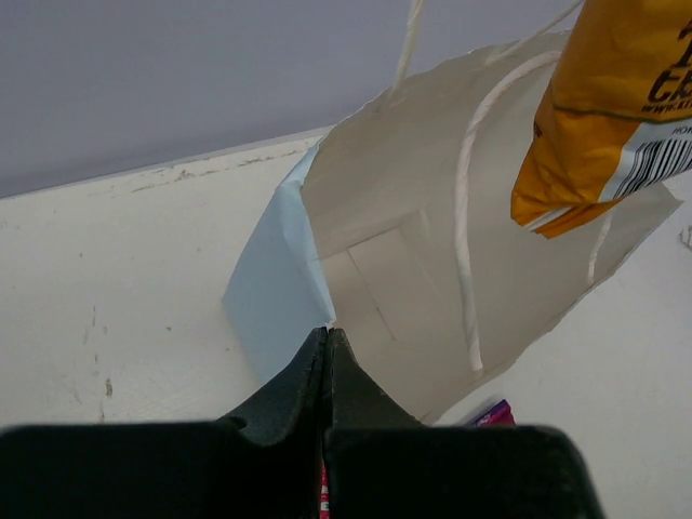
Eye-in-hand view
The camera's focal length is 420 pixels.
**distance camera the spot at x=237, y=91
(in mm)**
Approx. 395 millimeters.

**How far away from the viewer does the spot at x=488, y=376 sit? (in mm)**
Approx. 430 millimeters.

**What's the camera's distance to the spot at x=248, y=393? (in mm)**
Approx. 387 millimeters.

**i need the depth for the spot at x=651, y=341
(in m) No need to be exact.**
Approx. 0.49 meters.

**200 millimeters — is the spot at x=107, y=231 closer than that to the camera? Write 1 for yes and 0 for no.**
0

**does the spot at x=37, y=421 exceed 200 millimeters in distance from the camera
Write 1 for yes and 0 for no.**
1

